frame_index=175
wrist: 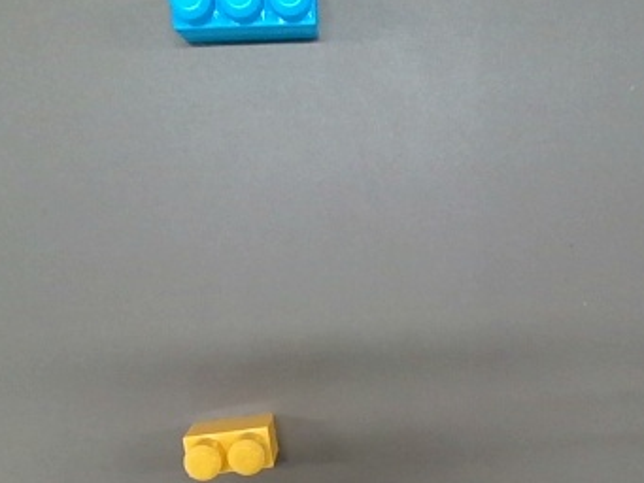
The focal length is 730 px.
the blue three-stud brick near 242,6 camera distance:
0.48 m
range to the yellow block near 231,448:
0.51 m
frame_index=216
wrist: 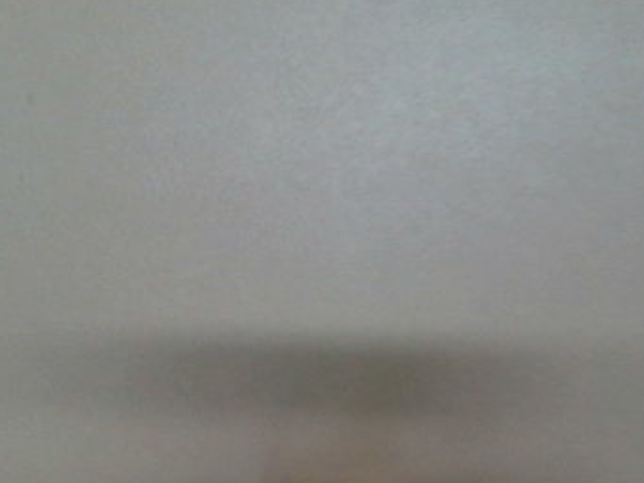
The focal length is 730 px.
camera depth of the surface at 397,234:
0.30 m
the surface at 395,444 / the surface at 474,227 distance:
0.10 m
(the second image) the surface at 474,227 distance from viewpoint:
0.30 m
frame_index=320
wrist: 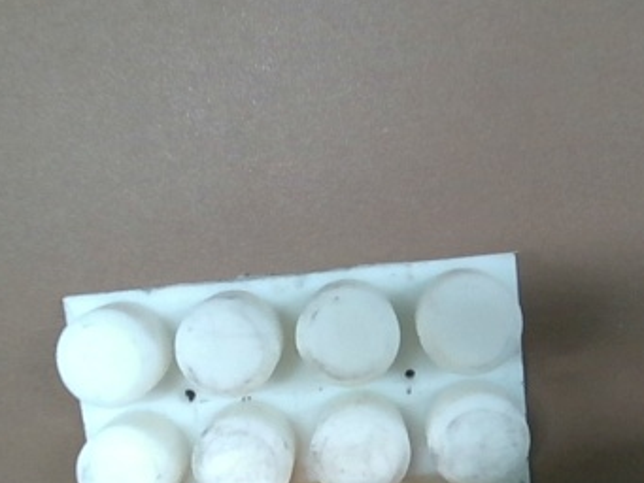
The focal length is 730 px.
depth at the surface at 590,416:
0.20 m
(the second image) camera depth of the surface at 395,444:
0.30 m
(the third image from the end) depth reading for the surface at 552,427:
0.54 m
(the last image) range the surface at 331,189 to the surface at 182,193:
0.04 m
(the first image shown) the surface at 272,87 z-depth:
0.53 m
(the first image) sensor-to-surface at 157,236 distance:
0.54 m
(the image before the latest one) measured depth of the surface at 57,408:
0.31 m
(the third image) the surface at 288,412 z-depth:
0.19 m
